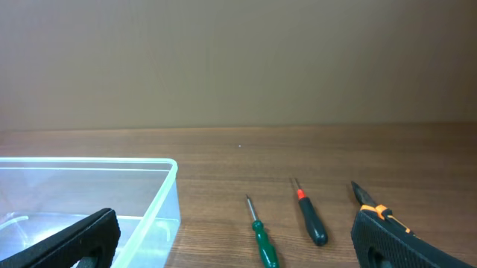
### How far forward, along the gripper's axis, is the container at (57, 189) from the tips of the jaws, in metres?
0.211 m

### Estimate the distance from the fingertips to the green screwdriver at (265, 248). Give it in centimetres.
21.5 cm

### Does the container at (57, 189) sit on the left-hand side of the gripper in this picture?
yes

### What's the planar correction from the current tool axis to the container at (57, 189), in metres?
left 0.265 m / down 0.150 m

